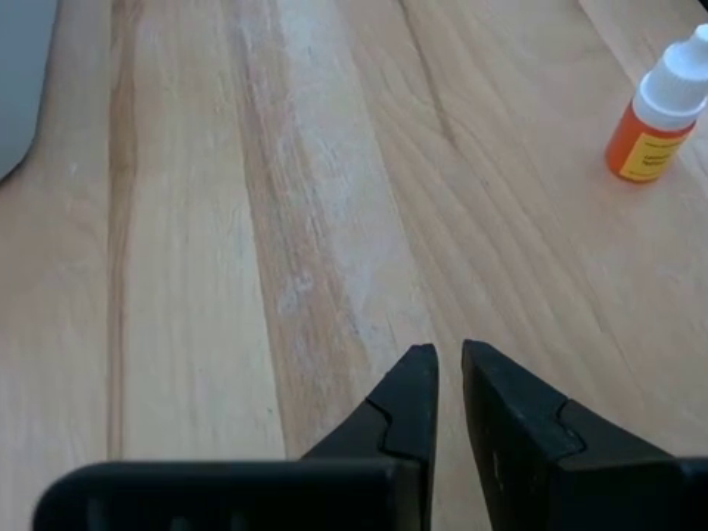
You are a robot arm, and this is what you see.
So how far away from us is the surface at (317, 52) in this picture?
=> 7.2 inches
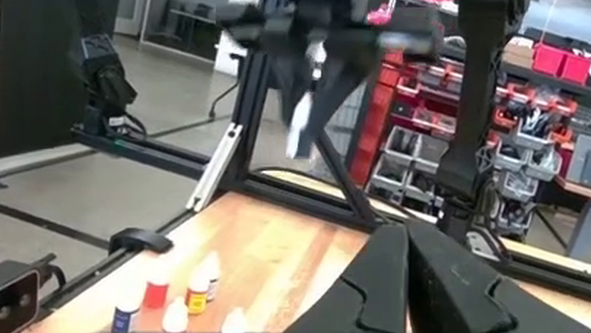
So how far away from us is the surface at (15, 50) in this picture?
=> 97.0 inches
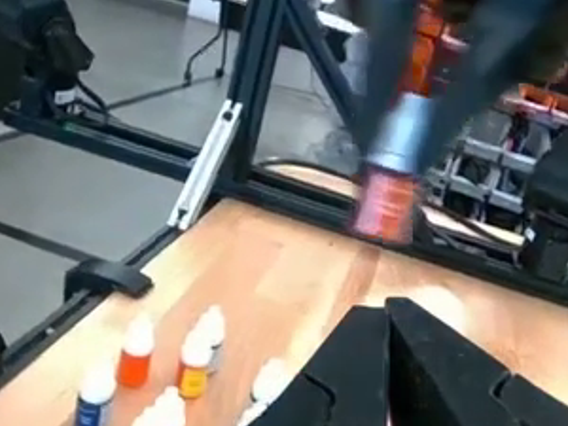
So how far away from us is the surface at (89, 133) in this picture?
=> 28.6 inches
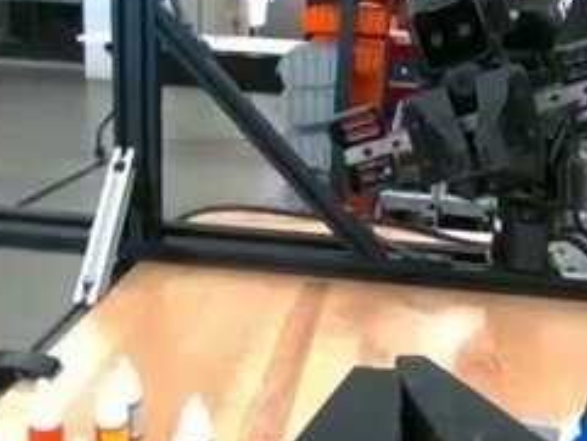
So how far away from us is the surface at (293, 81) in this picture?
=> 109.1 inches
